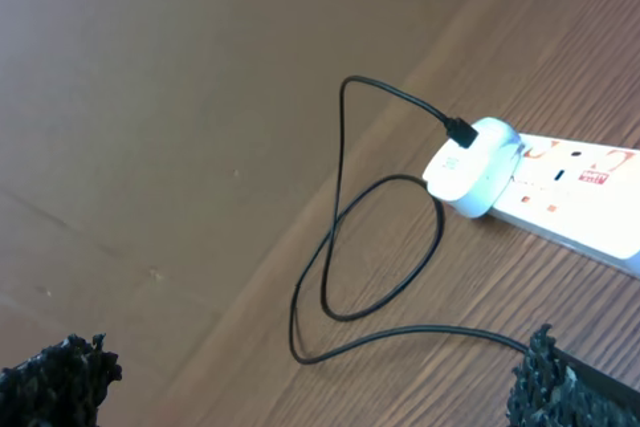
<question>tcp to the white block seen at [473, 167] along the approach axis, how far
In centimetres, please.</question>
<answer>approx. 20.9 cm</answer>
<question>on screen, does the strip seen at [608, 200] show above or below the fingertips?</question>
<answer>above</answer>
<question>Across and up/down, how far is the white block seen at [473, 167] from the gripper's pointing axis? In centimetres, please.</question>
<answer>right 10.9 cm; down 2.9 cm</answer>
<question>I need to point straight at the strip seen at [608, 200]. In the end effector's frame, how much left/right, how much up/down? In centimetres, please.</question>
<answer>right 15.9 cm; down 2.3 cm</answer>
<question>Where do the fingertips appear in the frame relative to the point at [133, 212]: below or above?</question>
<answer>below</answer>
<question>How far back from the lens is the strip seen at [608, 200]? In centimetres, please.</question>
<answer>approx. 23.2 cm</answer>
